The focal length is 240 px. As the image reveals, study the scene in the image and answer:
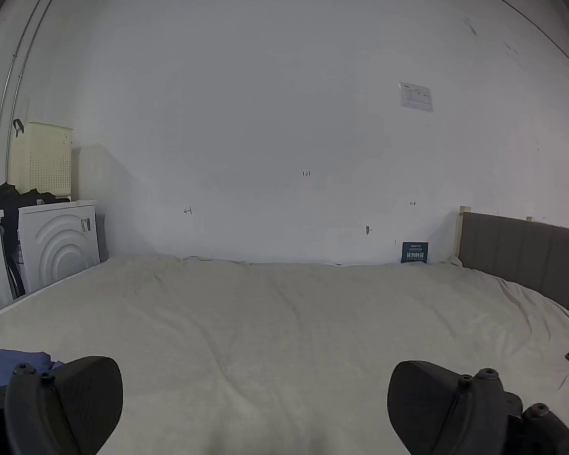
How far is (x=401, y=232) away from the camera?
124.3 cm

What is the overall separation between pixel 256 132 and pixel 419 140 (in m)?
0.918

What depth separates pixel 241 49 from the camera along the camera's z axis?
1130 millimetres

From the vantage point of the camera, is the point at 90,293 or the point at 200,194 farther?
the point at 200,194

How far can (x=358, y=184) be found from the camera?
4.002ft

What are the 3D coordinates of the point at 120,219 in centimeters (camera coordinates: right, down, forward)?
(-101.2, -6.2, 124.6)

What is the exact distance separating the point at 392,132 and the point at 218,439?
1.436m

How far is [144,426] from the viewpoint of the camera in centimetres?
22.3

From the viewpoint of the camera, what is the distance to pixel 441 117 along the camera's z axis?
45.87 inches

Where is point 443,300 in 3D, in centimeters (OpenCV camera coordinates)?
(55.8, 23.9, 69.3)

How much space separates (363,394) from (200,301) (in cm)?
52.9

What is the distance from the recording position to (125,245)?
1261mm

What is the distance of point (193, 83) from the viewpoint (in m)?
1.156

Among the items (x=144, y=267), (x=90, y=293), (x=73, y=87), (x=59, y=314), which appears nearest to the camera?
(x=59, y=314)

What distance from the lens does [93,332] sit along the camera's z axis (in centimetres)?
41.5

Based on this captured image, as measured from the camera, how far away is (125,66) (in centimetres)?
112.6

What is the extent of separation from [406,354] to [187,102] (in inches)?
58.41

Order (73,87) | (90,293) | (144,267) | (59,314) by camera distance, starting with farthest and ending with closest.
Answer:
(73,87) > (144,267) > (90,293) > (59,314)

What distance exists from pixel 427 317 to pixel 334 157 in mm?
887

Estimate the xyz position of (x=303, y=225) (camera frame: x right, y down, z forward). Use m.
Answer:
(0.100, -0.010, 1.242)

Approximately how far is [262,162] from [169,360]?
3.370 ft

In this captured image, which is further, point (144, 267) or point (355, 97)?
point (355, 97)

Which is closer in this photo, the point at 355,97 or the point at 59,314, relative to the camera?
the point at 59,314
